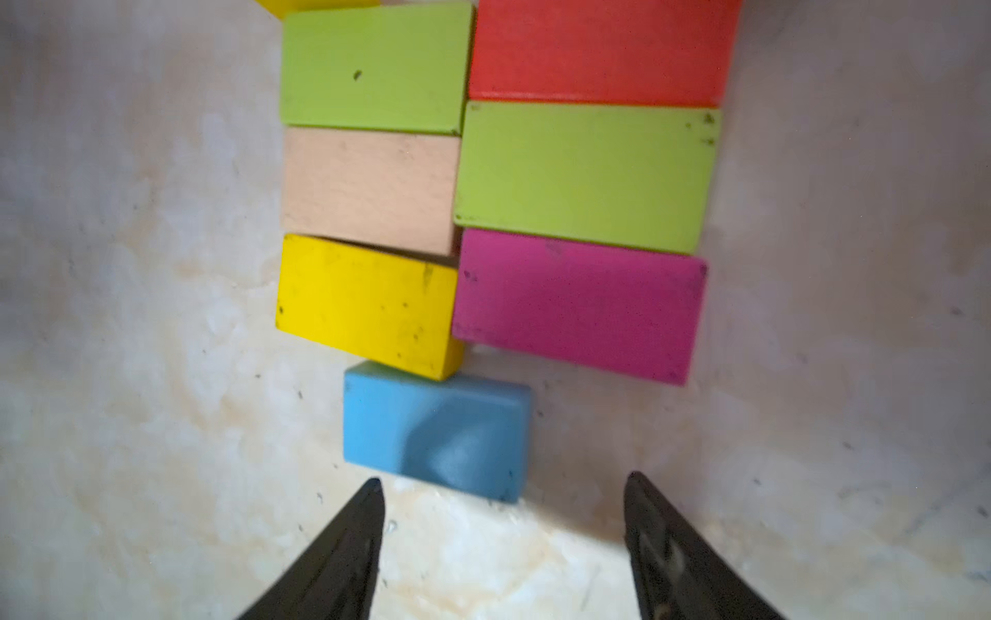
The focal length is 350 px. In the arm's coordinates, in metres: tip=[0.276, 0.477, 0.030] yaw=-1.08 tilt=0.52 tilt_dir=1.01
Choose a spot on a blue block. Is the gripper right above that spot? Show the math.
Blue block: at (436, 429)
Where the gripper would land: (502, 498)
Offset right in the picture ≈ -0.020 m
Offset up in the picture ≈ 0.016 m
Picture right, in the arm's axes = (cos(yaw), sin(yaw)) = (cos(-1.08), sin(-1.08)) = (0.471, -0.882)
Picture up, in the arm's axes = (-sin(yaw), cos(yaw)) = (0.882, 0.471)
Move = offset right * picture right + offset up * picture up = -0.020 * (0.471, -0.882) + 0.016 * (0.882, 0.471) = (0.005, 0.025) m
New position = tip + move = (0.276, 0.477) + (0.005, 0.025) = (0.281, 0.502) m
Length of the move = sqrt(0.005^2 + 0.025^2) = 0.025 m
Lined up (within 0.02 m)? 0.025 >= 0.02, so no
